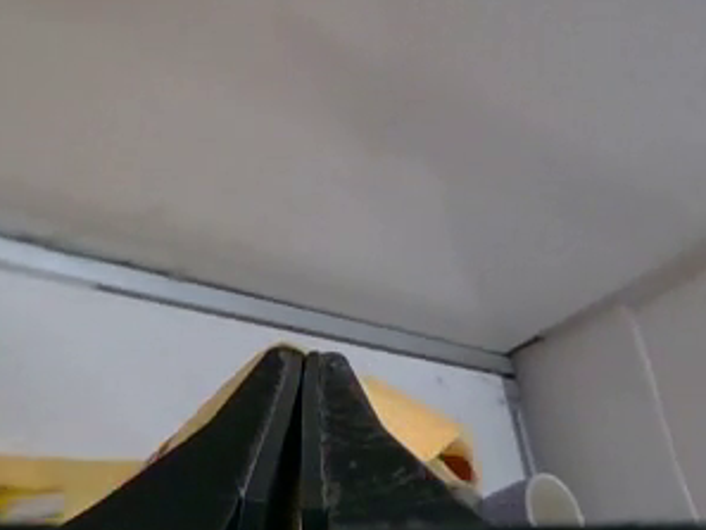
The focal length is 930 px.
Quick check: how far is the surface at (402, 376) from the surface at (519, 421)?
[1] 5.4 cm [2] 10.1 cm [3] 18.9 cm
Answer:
3
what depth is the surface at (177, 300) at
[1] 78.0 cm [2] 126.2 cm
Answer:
1
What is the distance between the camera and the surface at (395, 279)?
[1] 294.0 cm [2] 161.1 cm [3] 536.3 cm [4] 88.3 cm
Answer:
4
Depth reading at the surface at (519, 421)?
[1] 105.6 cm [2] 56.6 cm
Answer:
1
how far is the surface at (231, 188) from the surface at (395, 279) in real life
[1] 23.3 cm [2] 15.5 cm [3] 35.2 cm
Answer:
1
